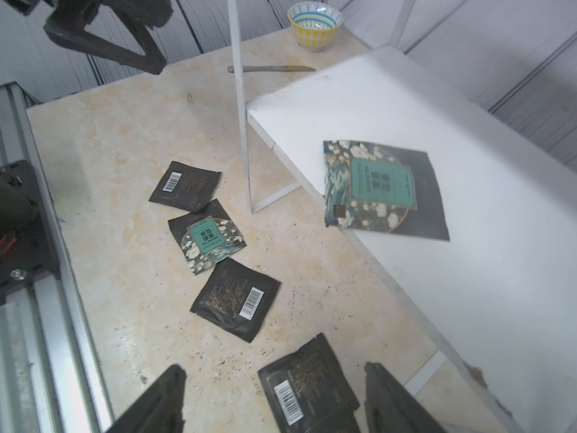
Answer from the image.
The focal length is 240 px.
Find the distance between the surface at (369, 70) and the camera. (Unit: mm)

About 260mm

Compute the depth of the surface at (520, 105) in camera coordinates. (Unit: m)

About 0.450m

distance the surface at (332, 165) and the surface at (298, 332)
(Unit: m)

About 0.189m

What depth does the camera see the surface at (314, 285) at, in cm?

About 31.1cm

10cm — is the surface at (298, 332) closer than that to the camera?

No

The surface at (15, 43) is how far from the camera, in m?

About 0.409m

